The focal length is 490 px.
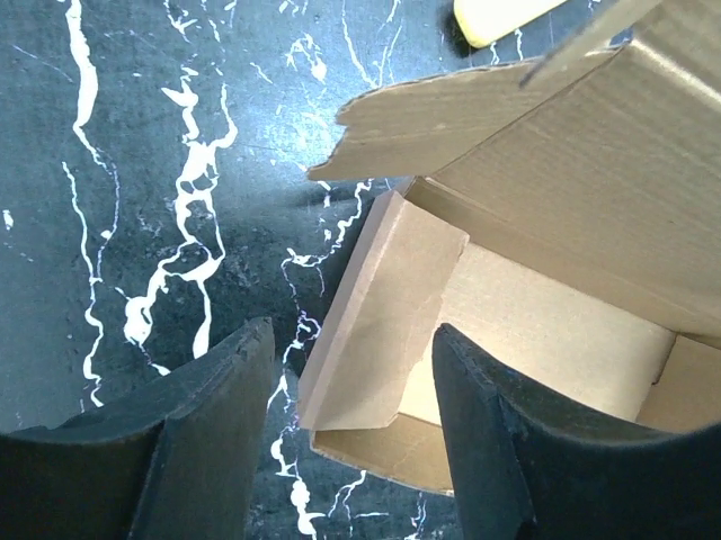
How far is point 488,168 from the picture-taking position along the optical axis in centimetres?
14.4

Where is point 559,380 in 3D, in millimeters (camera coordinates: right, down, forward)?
(100, 56, 245)

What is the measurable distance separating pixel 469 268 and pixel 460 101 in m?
0.139

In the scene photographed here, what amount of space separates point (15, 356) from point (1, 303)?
0.075 ft

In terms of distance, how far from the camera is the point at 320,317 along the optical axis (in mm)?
221

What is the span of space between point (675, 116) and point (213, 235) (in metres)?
0.169

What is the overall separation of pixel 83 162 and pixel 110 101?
0.027m

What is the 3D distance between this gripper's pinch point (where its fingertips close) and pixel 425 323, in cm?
5.3

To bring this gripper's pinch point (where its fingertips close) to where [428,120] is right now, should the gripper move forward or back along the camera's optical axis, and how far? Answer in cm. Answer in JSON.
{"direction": "back", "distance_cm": 4.3}

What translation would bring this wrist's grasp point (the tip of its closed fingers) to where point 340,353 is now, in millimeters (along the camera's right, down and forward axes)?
(-4, 10, 21)

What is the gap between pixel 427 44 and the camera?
0.698 feet

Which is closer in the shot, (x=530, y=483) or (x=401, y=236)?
(x=530, y=483)

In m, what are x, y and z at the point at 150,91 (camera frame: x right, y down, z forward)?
(-0.085, -0.072, 0.196)

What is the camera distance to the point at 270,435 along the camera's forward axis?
0.224 m

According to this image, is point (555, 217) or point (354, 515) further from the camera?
point (354, 515)

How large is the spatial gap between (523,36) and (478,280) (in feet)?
0.369

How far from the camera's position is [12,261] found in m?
0.195

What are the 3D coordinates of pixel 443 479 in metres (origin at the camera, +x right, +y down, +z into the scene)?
(0.033, 0.084, 0.194)

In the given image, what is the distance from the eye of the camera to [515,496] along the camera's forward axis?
0.245 feet

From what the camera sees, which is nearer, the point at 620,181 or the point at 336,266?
the point at 620,181

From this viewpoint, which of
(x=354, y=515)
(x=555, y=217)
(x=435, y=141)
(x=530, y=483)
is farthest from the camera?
(x=354, y=515)

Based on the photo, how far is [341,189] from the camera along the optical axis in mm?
214

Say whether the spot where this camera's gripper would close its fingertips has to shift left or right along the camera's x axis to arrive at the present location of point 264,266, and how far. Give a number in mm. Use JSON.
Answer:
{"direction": "left", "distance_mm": 39}

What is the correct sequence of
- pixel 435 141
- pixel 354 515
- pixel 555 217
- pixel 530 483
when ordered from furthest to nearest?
pixel 354 515 > pixel 555 217 > pixel 435 141 > pixel 530 483

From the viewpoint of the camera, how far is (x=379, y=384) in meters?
0.187

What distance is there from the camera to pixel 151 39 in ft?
0.634

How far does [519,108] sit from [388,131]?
0.029 meters
